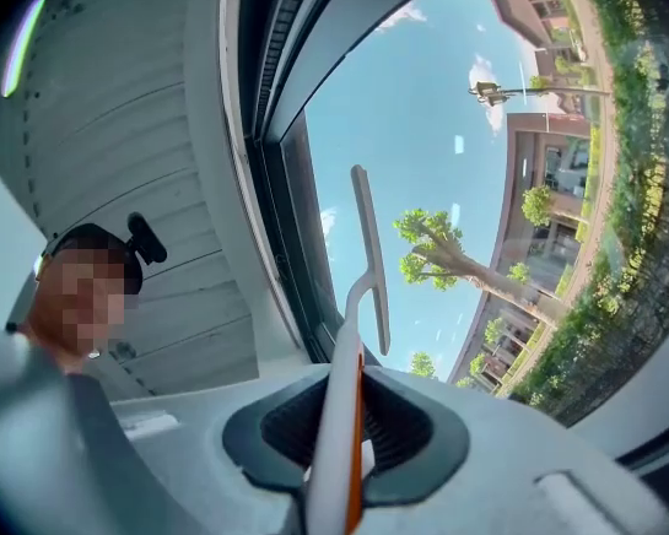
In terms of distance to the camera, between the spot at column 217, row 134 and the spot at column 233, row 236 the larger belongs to the spot at column 233, row 236.
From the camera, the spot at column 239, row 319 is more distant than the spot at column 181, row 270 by 36 centimeters.
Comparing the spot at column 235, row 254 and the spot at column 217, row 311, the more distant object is the spot at column 217, row 311.
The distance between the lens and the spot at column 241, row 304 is 162 centimeters.
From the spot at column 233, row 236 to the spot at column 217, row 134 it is 67 centimeters.
